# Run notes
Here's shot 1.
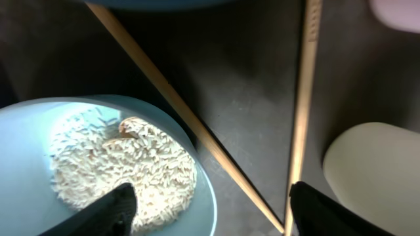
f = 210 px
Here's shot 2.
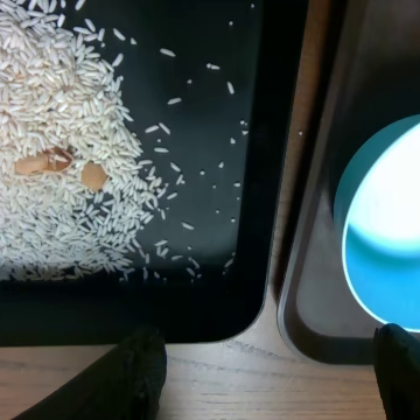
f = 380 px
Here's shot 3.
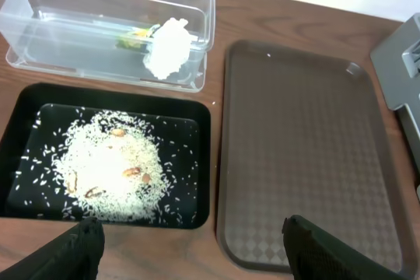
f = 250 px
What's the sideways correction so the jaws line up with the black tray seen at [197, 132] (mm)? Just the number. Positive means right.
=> 10
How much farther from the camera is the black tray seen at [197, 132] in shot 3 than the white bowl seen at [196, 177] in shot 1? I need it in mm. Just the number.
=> 259
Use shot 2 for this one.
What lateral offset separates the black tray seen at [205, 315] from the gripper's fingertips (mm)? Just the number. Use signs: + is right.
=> -32
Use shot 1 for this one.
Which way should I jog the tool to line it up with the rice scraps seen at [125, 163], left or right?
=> left
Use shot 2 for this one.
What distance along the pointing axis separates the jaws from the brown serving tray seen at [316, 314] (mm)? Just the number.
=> 121
